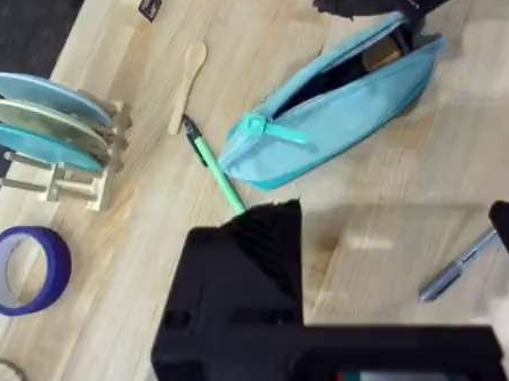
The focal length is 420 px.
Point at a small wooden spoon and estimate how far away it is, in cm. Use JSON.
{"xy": [195, 54], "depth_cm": 47.4}
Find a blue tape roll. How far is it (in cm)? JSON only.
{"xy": [2, 300], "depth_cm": 46.2}
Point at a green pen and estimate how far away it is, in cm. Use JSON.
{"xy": [195, 137], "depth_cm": 45.3}
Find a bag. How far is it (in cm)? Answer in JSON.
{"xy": [307, 123], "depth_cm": 35.3}
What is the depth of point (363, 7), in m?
0.23
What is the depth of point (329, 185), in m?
0.42
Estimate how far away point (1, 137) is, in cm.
39.5
